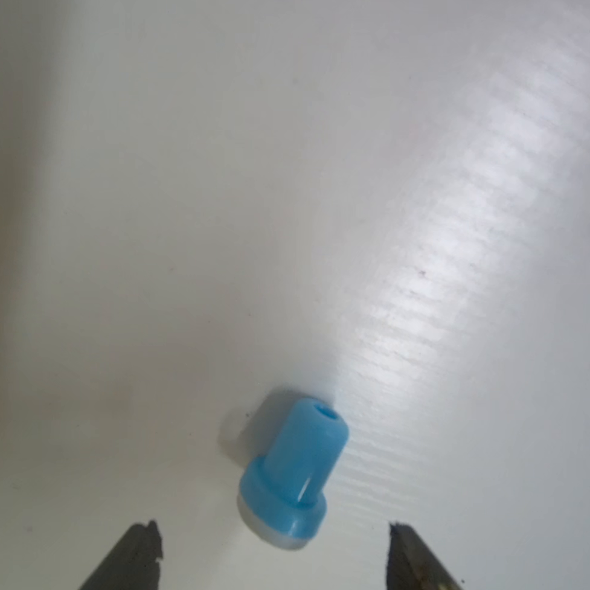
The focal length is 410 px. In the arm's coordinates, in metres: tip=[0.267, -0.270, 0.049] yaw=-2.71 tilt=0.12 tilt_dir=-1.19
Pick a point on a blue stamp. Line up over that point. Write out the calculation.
Blue stamp: at (292, 463)
Spot straight below the gripper: (271, 493)
Error right in the image: about 0.006 m
Error up in the image: about 0.007 m
Image right, in the arm's axes = (cos(yaw), sin(yaw)) = (cos(-2.71), sin(-2.71)) = (-0.908, -0.418)
Image up, in the arm's axes = (-sin(yaw), cos(yaw)) = (0.418, -0.908)
Move = error right * image right + error up * image up = 0.006 * (-0.908, -0.418) + 0.007 * (0.418, -0.908) = (-0.003, -0.009) m
Goal = tip + move = (0.267, -0.270) + (-0.003, -0.009) = (0.264, -0.279) m
Distance to move = sqrt((-0.003)^2 + (-0.009)^2) = 0.009 m
Lined up already (within 0.02 m)? 0.009 < 0.02, so yes
